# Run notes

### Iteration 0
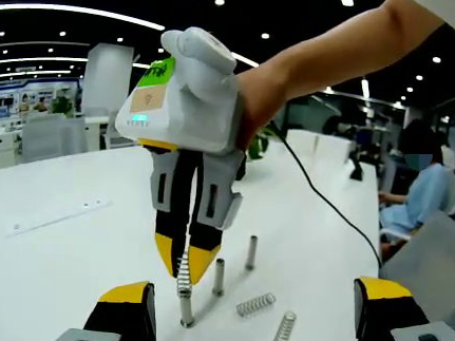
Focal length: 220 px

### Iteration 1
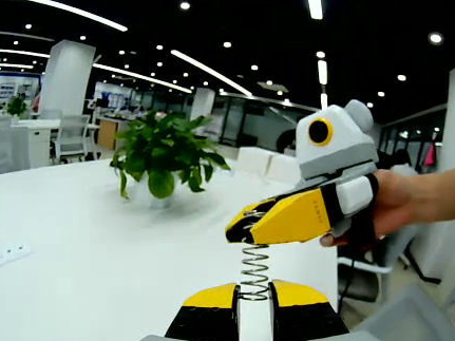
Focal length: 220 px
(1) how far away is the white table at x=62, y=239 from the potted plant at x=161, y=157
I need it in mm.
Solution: 340 millimetres.
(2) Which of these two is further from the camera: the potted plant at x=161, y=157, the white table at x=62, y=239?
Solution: The potted plant.
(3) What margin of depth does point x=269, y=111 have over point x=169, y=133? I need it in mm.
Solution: 5027 millimetres.
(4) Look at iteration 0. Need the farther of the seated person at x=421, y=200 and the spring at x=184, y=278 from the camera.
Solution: The seated person.
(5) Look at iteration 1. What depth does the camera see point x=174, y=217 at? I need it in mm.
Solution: 652 millimetres.
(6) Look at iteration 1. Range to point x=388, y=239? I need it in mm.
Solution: 803 millimetres.
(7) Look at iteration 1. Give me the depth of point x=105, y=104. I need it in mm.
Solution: 5728 millimetres.
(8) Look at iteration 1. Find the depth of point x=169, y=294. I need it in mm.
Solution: 345 millimetres.
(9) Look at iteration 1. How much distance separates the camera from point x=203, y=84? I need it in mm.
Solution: 5991 millimetres.
